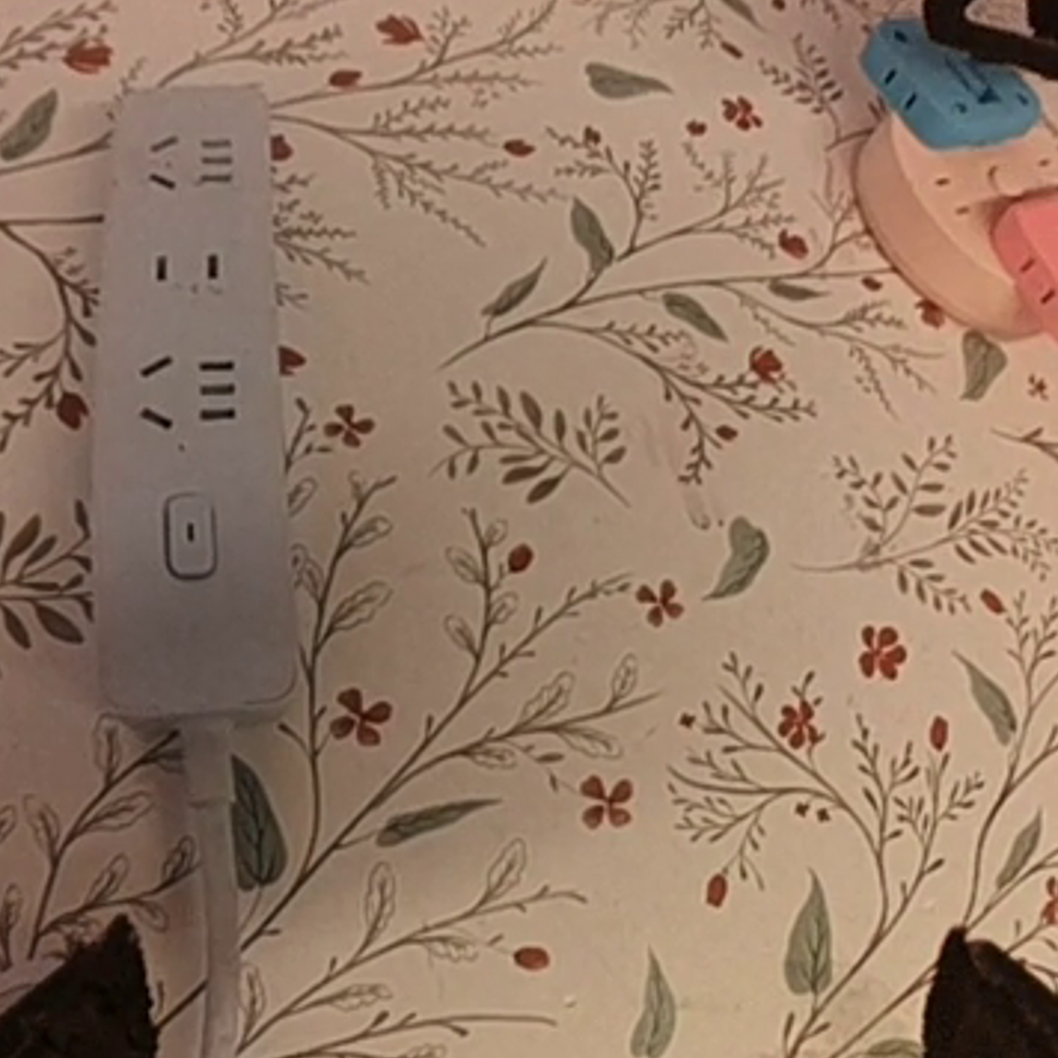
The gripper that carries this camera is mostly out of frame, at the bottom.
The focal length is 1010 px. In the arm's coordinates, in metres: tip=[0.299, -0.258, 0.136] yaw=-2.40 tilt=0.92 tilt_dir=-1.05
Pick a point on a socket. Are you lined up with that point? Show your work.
Socket: at (185, 456)
Where the gripper would land, going straight down: (380, 968)
Error right in the image ≈ -0.053 m
Error up in the image ≈ 0.107 m
Image right, in the arm's axes = (cos(yaw), sin(yaw)) = (cos(-2.40), sin(-2.40)) = (-0.737, -0.675)
Image up, in the arm's axes = (-sin(yaw), cos(yaw)) = (0.675, -0.737)
Move = error right × image right + error up × image up = -0.053 × (-0.737, -0.675) + 0.107 × (0.675, -0.737) = (0.111, -0.043) m
Goal = tip + move = (0.299, -0.258) + (0.111, -0.043) = (0.410, -0.301) m
Length of the move = √(0.111² + (-0.043)²) = 0.119 m
Lined up (within 0.02 m)? 0.119 ≥ 0.02, so no
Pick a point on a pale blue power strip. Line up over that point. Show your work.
Pale blue power strip: at (952, 99)
Where the gripper would land, going straight down: (380, 968)
Error right in the image ≈ 0.174 m
Error up in the image ≈ 0.269 m
Image right, in the arm's axes = (cos(yaw), sin(yaw)) = (cos(-2.40), sin(-2.40)) = (-0.737, -0.675)
Image up, in the arm's axes = (-sin(yaw), cos(yaw)) = (0.675, -0.737)
Move = error right × image right + error up × image up = 0.174 × (-0.737, -0.675) + 0.269 × (0.675, -0.737) = (0.053, -0.316) m
Goal = tip + move = (0.299, -0.258) + (0.053, -0.316) = (0.352, -0.574) m
Length of the move = √(0.053² + (-0.316)²) = 0.320 m
Lined up before the move (within 0.02 m)? 0.320 ≥ 0.02, so no
